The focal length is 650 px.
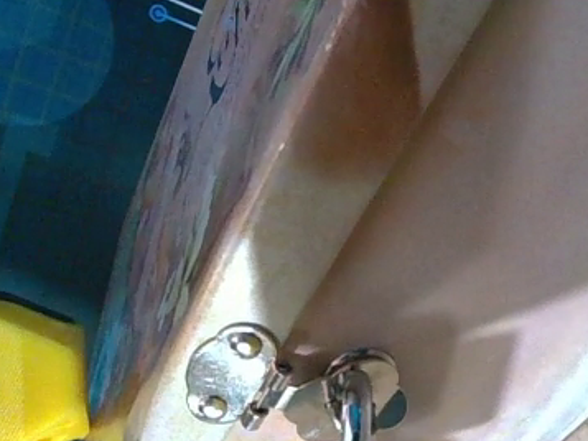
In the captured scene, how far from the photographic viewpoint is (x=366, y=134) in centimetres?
7.5

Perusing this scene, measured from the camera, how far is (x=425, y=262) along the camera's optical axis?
9.0 centimetres

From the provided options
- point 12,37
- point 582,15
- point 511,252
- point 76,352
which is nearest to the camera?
point 582,15

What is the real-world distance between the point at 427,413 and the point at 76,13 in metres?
0.66

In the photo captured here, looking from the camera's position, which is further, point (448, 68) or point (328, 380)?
point (328, 380)

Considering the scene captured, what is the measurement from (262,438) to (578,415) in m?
0.06

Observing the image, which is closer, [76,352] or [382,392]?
[382,392]

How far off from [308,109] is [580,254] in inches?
1.84

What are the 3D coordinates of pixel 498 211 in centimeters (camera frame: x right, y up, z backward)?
(2.7, 0.1, -8.5)

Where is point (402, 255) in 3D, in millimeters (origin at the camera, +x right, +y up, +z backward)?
(15, -5, -88)

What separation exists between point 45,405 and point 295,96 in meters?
0.13

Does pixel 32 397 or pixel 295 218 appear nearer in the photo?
pixel 295 218

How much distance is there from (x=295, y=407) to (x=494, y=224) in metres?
0.04

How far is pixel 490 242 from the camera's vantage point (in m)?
0.09

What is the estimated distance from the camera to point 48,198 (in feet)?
2.25

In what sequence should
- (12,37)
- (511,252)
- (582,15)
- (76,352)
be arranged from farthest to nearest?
(12,37)
(76,352)
(511,252)
(582,15)

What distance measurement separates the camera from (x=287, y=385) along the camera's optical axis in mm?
99

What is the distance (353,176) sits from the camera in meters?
0.08

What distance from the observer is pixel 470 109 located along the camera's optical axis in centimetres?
7.5

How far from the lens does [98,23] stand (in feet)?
2.24

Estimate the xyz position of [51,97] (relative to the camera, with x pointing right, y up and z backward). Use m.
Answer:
(-0.244, 0.123, -0.679)

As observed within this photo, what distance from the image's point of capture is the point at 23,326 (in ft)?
0.59

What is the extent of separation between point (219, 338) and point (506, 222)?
0.145ft
